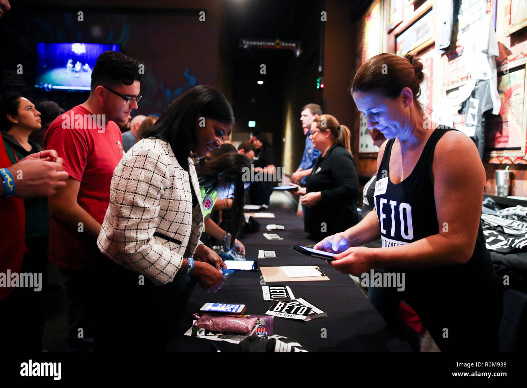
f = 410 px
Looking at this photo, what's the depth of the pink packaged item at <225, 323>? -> 1.30 metres.
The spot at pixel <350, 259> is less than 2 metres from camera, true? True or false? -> True.
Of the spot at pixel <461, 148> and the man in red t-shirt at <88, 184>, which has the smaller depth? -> The spot at pixel <461, 148>.
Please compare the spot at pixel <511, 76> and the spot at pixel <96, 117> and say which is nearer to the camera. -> The spot at pixel <96, 117>.
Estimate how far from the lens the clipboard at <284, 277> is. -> 1.80 metres.
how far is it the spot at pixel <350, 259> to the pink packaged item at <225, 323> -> 0.44 metres.
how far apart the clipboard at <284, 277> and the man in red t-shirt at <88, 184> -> 0.91 metres.
